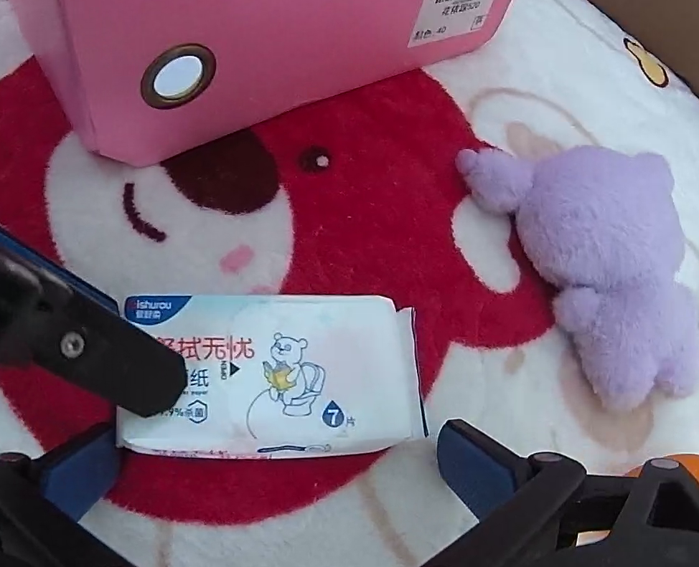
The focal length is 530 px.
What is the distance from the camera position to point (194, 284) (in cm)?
14.0

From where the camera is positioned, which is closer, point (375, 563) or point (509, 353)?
point (375, 563)

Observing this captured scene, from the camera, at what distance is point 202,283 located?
0.140 meters

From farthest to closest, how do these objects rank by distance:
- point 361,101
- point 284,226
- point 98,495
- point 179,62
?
point 361,101 → point 284,226 → point 179,62 → point 98,495

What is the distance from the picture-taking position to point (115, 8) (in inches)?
4.00

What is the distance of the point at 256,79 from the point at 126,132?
4.2cm

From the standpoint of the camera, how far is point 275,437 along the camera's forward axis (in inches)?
4.73

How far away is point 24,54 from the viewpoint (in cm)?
16.7

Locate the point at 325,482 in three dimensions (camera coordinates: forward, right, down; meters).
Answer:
(0.123, -0.005, 0.048)

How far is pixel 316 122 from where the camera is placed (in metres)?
0.176

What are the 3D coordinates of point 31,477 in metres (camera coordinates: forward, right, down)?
(0.076, -0.053, 0.033)

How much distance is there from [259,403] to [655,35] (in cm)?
29.0

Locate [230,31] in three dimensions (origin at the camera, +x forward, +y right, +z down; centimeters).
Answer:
(12.9, -2.9, -6.7)

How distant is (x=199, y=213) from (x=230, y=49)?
0.156ft

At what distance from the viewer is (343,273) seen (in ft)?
0.497

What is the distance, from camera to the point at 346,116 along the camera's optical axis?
0.592 feet

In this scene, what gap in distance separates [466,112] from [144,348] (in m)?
0.152

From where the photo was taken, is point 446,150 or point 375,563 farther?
point 446,150

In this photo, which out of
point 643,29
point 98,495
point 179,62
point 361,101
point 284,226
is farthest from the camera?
point 643,29

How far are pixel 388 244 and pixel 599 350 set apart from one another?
0.230 ft

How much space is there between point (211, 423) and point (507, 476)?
6.6 cm

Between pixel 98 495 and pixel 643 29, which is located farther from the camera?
pixel 643 29

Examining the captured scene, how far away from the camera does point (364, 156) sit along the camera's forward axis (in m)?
0.173
